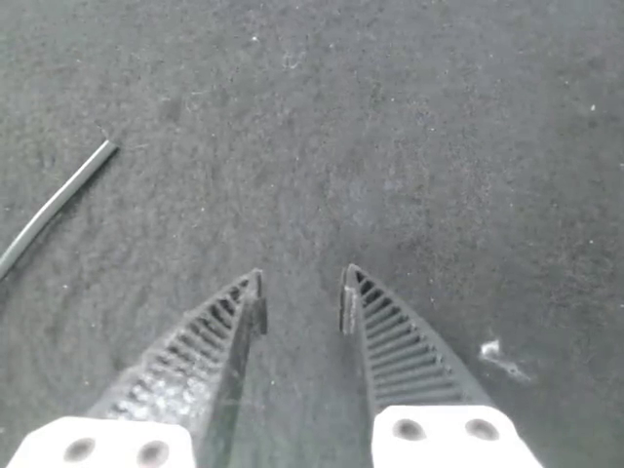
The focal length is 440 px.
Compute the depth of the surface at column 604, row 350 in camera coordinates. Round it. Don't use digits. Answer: Five inches.
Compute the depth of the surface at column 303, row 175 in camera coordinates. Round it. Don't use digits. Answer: Six inches.
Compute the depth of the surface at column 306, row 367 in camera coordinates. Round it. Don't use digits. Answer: Six inches.
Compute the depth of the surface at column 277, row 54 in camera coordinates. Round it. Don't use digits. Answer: Seven inches.
